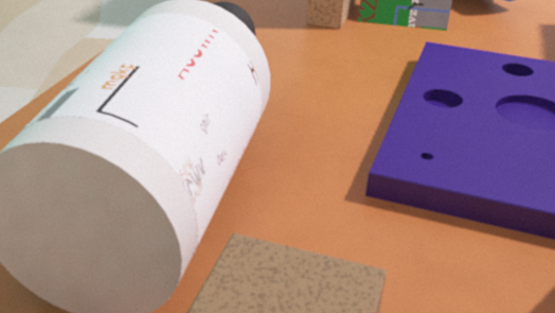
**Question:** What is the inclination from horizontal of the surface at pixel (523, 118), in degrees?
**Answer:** 0 deg

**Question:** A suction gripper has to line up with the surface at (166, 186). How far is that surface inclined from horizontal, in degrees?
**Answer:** 55 deg

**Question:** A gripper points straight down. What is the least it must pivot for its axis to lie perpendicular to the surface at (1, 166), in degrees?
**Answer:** 90 deg

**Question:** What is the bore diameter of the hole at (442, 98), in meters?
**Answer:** 0.019 meters

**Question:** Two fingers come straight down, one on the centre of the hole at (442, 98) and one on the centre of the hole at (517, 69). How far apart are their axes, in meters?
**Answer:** 0.056 meters

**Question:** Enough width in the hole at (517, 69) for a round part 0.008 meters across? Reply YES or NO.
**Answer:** YES

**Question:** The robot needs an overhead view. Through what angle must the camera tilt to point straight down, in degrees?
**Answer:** 57 deg

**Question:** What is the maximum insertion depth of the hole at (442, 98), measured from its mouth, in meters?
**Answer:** 0.006 meters

